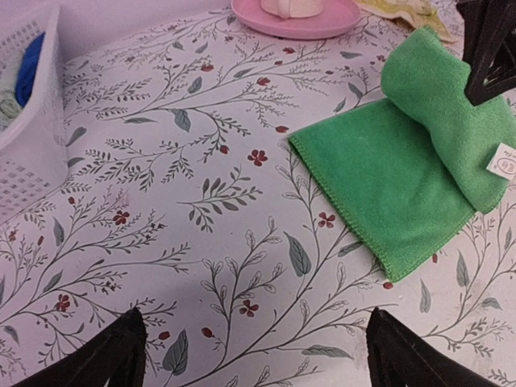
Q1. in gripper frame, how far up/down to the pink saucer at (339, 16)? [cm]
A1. Up 17.8 cm.

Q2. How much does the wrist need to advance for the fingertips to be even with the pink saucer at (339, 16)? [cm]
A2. 38.2 cm.

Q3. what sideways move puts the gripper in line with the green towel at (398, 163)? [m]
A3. Right 0.126 m.

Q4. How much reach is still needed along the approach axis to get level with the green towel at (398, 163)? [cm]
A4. 14.8 cm.

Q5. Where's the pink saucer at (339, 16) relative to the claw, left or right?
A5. Right.

